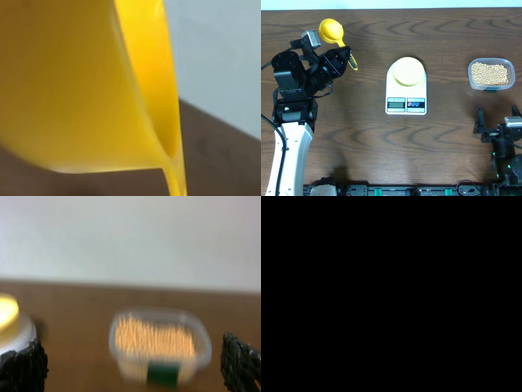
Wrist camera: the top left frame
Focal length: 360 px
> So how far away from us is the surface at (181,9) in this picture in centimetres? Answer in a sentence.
It's roughly 51.3 centimetres from the lens.
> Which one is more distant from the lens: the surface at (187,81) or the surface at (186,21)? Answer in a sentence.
The surface at (187,81) is further away.
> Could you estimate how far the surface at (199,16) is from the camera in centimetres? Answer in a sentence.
It's 52.4 centimetres away.
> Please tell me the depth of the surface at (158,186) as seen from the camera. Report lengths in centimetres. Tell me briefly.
About 53.8 centimetres from the camera.
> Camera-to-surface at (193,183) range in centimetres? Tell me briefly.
60.4 centimetres.
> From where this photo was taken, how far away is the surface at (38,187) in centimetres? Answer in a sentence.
That's 40.8 centimetres.
